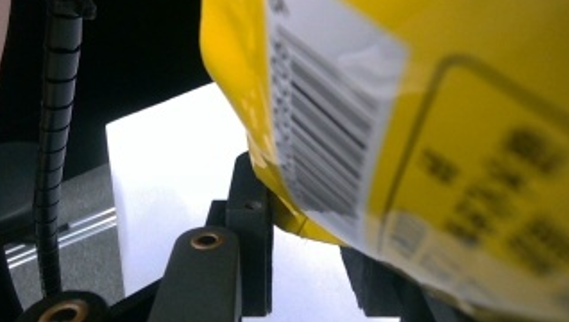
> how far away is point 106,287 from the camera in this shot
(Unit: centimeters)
Approximately 102.0 cm
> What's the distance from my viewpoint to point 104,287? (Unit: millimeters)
Approximately 1021 mm
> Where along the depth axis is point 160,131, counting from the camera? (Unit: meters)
Approximately 0.350 m
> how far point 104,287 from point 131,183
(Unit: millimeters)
Approximately 860 mm
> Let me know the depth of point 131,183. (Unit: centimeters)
Approximately 30.7 cm
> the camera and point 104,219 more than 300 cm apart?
No
